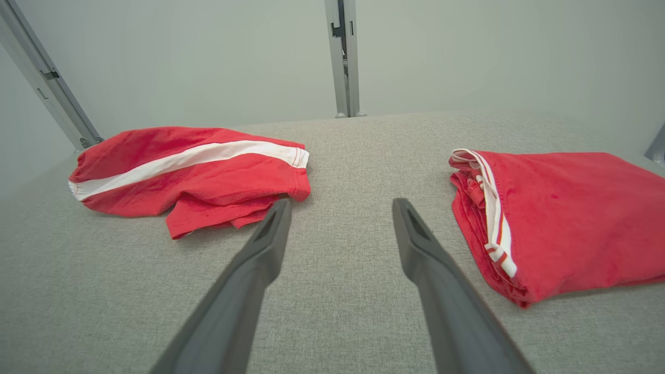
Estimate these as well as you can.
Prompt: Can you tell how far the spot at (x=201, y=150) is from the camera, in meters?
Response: 0.309 m.

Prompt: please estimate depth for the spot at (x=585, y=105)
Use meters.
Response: 0.761 m.

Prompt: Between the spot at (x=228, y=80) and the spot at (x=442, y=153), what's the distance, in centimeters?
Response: 77.0 cm.

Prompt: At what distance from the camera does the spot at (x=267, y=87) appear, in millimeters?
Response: 857 mm.

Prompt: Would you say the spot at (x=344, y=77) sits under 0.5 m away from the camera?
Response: No.

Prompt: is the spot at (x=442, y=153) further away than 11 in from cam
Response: Yes.

